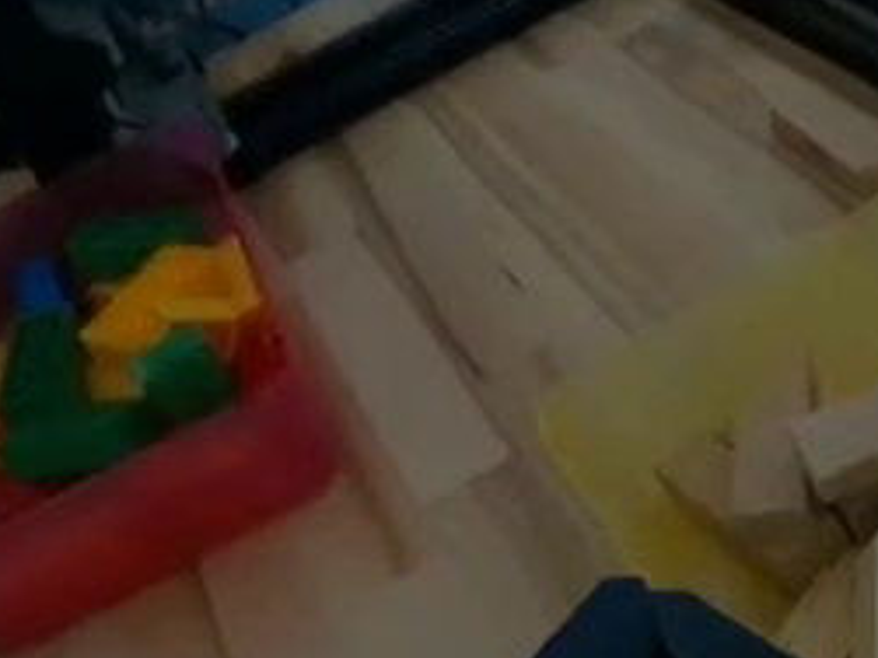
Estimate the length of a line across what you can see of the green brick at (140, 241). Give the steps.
Physical size ≈ 6.8 cm
Edges: (68, 260), (203, 226)
Apparent size = √((203 - 68)² + (260 - 226)²) = 139 px
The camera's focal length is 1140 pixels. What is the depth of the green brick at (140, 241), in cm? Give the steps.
Distance = focal length · physical size / apparent size = 1140 · 6.8 / 139 = 55.8 cm
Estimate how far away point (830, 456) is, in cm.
34.5
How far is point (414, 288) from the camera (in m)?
0.555
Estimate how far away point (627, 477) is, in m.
0.412
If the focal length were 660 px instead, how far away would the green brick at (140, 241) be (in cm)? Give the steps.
Distance = focal length · physical size / apparent size = 660 · 6.8 / 139 = 32.3 cm
